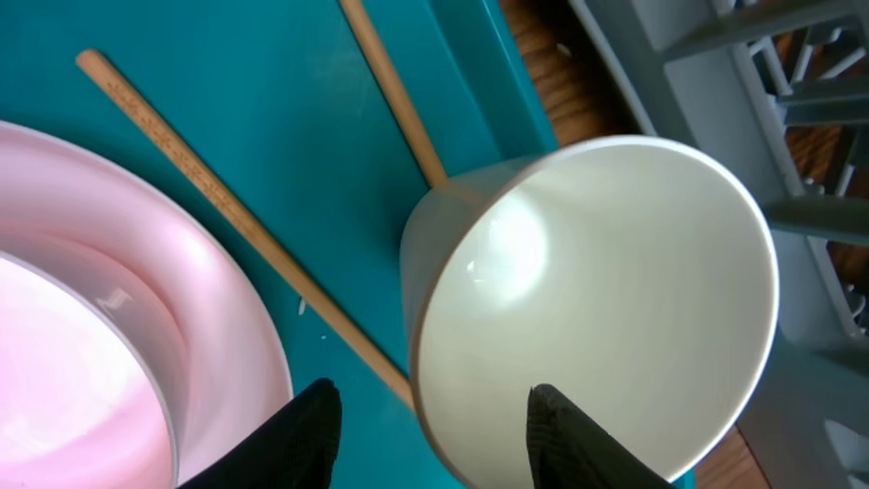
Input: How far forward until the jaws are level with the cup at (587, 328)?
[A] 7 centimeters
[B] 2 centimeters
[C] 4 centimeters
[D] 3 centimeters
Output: C
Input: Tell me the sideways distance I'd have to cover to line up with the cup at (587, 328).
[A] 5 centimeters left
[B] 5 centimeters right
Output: B
